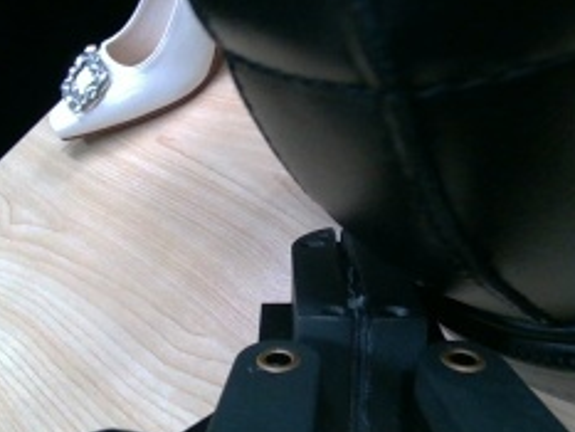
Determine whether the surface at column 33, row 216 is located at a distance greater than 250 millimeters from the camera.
yep
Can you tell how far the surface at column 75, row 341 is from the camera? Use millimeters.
approx. 293 millimeters
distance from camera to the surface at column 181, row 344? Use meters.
approx. 0.260 meters
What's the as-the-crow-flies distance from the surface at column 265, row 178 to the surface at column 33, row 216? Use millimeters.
approx. 191 millimeters
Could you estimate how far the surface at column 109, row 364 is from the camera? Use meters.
approx. 0.272 meters
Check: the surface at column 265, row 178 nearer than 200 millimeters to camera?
nope
